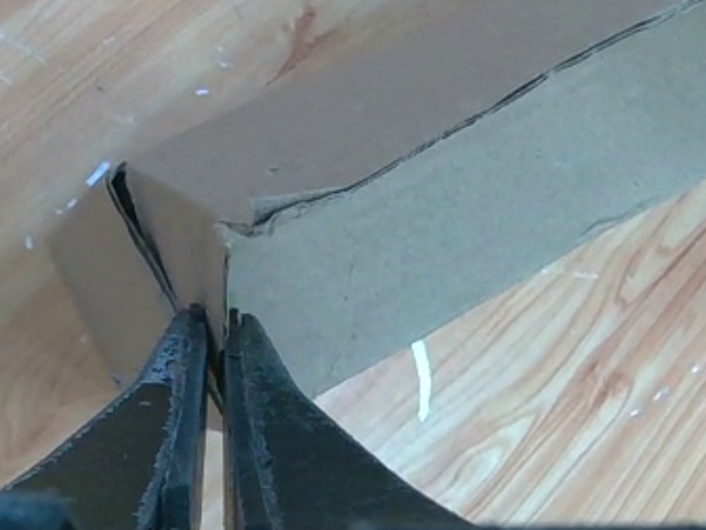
Prompt: So how far away from us is the box seen at (536, 133) in this picture? A rough figure will do. Tell me briefly.
Response: 18 centimetres.

Prompt: quick check: point (91, 238) or point (583, 38) closer to cam? Answer in a sentence.
Response: Point (583, 38) is the nearer one.

Prompt: how far away is point (553, 158) from the camera in this shot
A rough figure will do. Tell me briefly.
Response: Close to 18 centimetres.

Prompt: Tell me how far into the scene point (562, 280) sits, measured from the camera. A rough figure will do. Tell me briefly.
Response: 30 centimetres, roughly.

